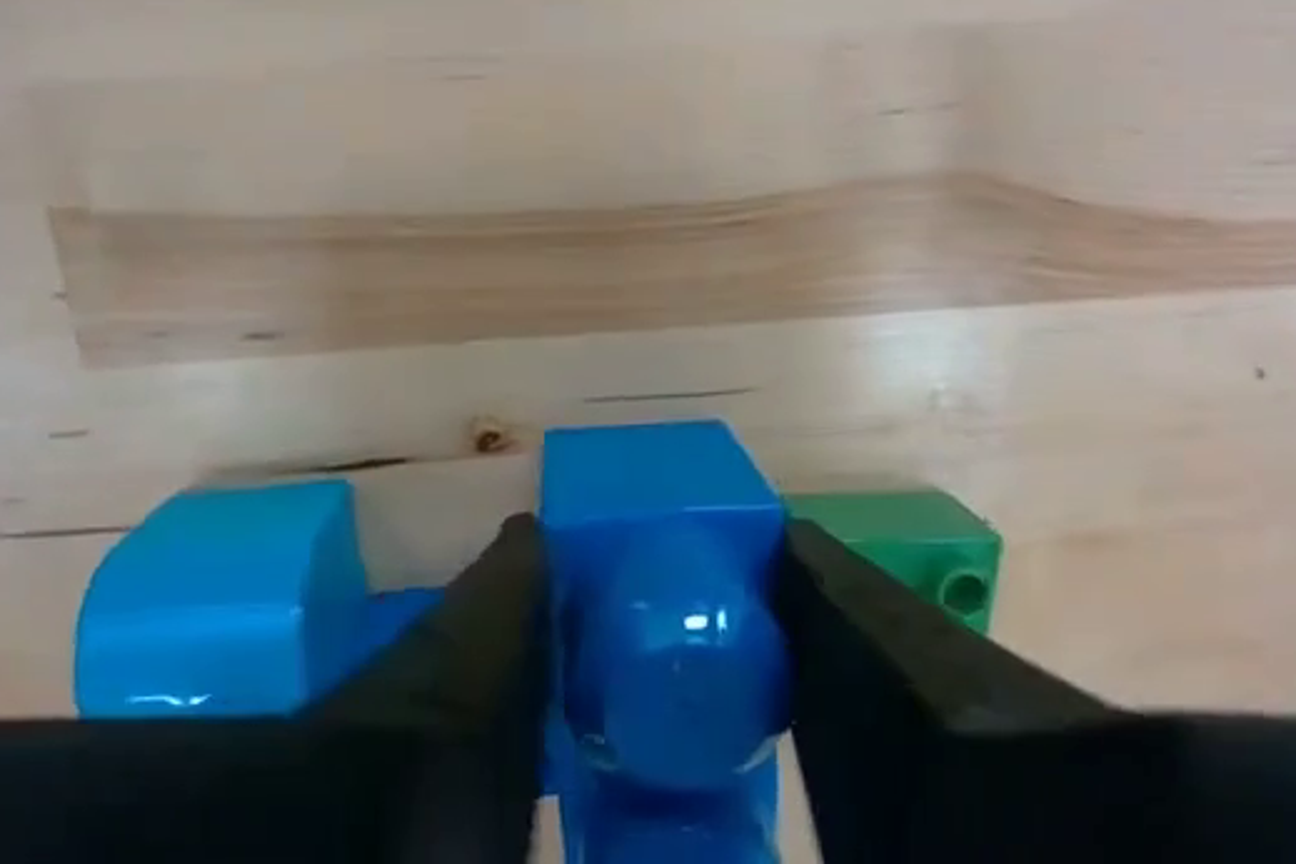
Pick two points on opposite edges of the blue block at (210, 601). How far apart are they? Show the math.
Physical size ~ 4.2 cm
Edges: (80, 610), (367, 592)
Size in the image = sqrt((367 - 80)**2 + (610 - 592)**2) = 288 px
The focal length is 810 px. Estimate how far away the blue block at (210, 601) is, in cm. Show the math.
Depth = focal length * physical size / size in the image = 810 * 4.2 / 288 = 11.8 cm
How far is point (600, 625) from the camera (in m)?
0.086
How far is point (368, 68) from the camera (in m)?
0.120
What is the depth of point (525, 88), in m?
0.122
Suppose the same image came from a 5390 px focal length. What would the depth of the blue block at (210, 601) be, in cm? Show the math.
Depth = focal length * physical size / size in the image = 5390 * 4.2 / 288 = 78.6 cm
